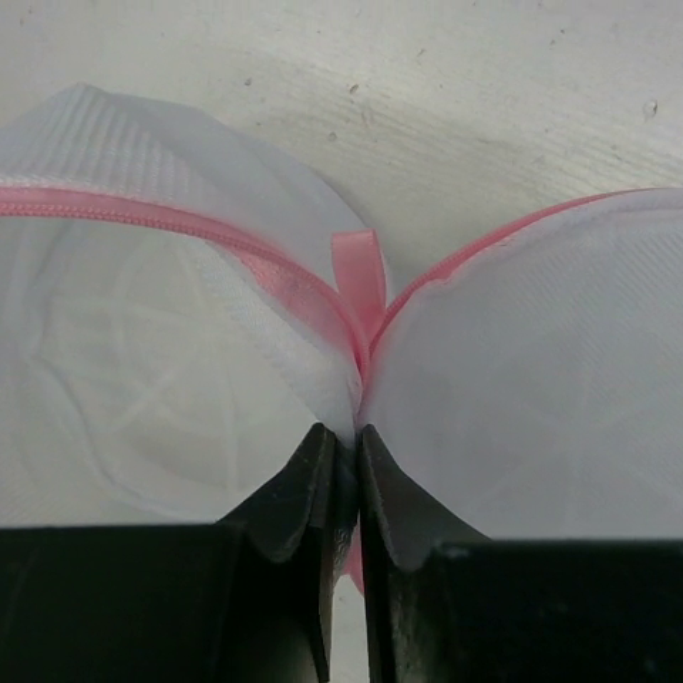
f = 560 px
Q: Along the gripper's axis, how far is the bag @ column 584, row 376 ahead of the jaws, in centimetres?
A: 3.2 centimetres.
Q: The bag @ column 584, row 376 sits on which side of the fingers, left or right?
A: Right.
